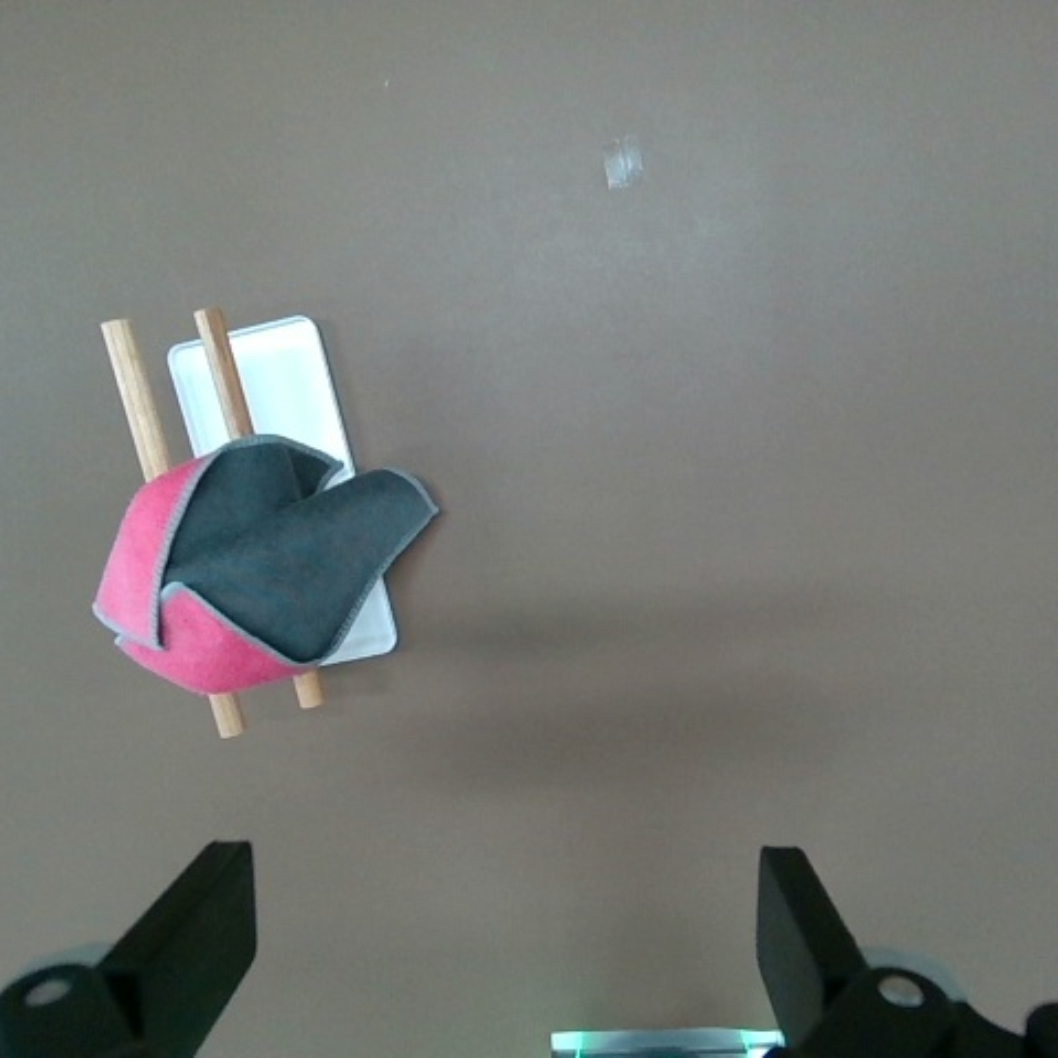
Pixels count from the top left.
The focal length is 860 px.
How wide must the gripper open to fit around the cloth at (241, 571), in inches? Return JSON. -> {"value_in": 5.3}
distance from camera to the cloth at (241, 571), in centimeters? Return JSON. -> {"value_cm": 46.8}
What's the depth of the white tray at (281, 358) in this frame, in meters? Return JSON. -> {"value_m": 0.581}
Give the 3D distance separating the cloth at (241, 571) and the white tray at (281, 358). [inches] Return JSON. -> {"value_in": 7.2}
